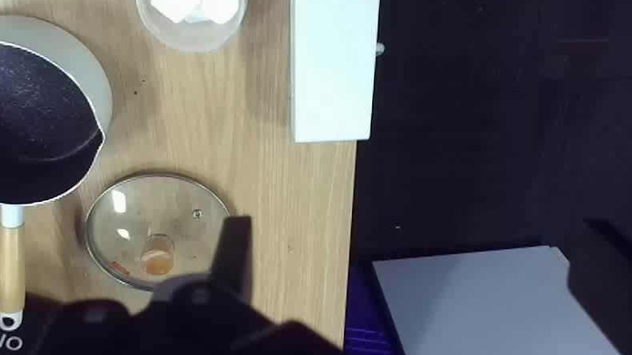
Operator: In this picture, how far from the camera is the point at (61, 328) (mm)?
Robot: 103 mm
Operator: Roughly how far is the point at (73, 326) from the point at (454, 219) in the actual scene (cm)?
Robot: 176.2 cm
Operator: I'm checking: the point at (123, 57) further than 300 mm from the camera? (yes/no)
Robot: Yes
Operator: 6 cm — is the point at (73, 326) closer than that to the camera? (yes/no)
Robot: No
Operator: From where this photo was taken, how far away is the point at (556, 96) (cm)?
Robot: 161.1 cm
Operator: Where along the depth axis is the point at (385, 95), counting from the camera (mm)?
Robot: 1541 mm
